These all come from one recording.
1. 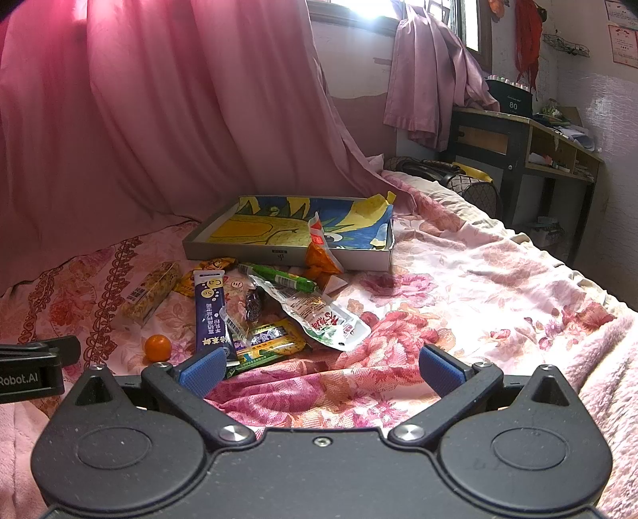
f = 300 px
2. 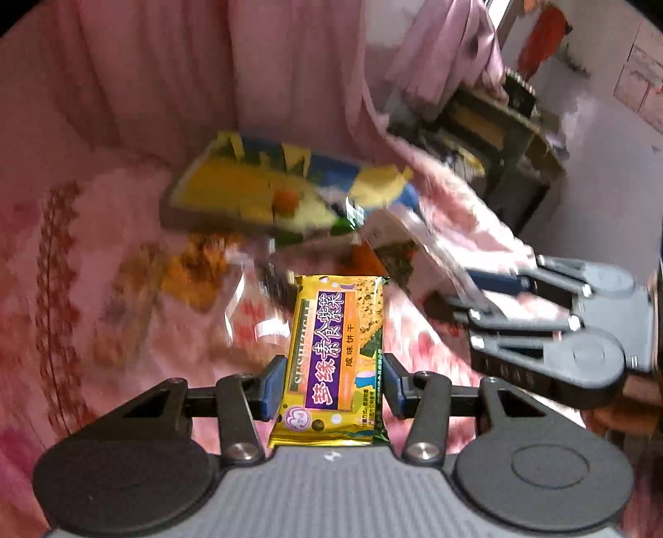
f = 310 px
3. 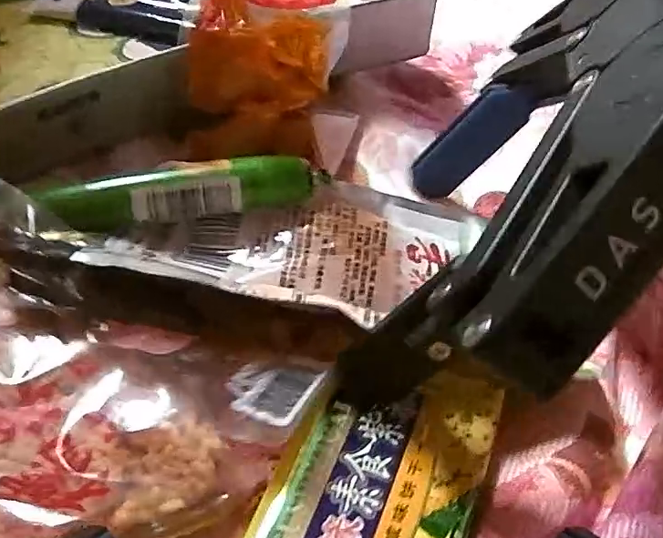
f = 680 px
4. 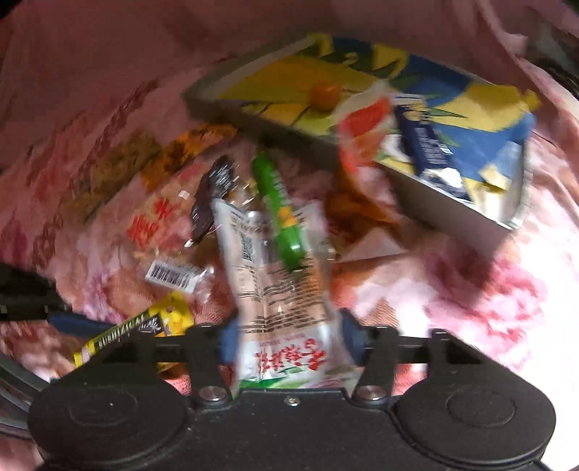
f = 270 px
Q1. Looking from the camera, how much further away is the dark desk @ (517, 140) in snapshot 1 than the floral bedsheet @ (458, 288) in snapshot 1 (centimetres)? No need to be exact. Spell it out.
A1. Twenty-five centimetres

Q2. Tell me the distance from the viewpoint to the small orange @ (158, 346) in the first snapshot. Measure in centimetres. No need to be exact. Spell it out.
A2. Twenty-nine centimetres

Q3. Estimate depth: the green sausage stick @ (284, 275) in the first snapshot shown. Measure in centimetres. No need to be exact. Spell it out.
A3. Forty-one centimetres

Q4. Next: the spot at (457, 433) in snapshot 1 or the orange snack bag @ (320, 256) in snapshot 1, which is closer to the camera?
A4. The spot at (457, 433) in snapshot 1

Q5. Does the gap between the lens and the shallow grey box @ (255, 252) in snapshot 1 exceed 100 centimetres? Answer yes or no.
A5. No

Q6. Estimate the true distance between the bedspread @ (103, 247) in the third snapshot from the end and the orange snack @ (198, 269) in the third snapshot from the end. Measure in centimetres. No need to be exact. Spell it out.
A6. Eleven centimetres

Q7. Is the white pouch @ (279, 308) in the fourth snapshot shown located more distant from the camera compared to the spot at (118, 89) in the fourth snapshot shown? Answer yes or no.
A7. No

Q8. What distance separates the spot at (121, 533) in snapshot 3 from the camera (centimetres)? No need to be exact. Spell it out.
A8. Fourteen centimetres

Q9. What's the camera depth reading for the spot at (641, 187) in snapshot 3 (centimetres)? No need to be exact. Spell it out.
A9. Eleven centimetres

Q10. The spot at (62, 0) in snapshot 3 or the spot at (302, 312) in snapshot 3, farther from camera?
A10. The spot at (62, 0) in snapshot 3

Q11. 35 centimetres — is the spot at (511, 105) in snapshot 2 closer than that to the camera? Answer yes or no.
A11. No

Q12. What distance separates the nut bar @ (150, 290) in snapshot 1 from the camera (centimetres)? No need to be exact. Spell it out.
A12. Thirty-five centimetres

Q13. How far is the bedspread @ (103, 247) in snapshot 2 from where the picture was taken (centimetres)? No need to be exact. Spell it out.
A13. Twenty-five centimetres

